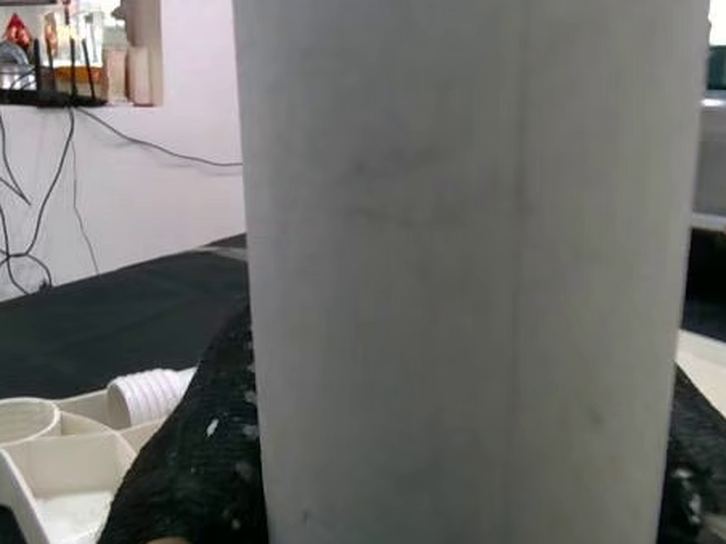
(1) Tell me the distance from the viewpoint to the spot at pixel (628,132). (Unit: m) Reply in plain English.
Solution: Looking through the camera, the spot at pixel (628,132) is about 0.055 meters away.
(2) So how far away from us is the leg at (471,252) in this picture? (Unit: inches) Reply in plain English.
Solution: The depth of the leg at (471,252) is 2.1 inches.
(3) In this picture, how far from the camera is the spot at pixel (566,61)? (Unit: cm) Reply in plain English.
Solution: In camera coordinates, the spot at pixel (566,61) has a depth of 5.2 centimeters.
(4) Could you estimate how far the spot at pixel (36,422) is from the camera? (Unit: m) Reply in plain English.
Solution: The z-distance from the camera to the spot at pixel (36,422) is 0.346 meters.
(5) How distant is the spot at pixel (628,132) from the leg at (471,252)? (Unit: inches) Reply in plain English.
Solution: The segment joining the leg at (471,252) and the spot at pixel (628,132) has a length of 0.7 inches.
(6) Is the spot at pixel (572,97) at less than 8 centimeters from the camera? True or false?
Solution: true
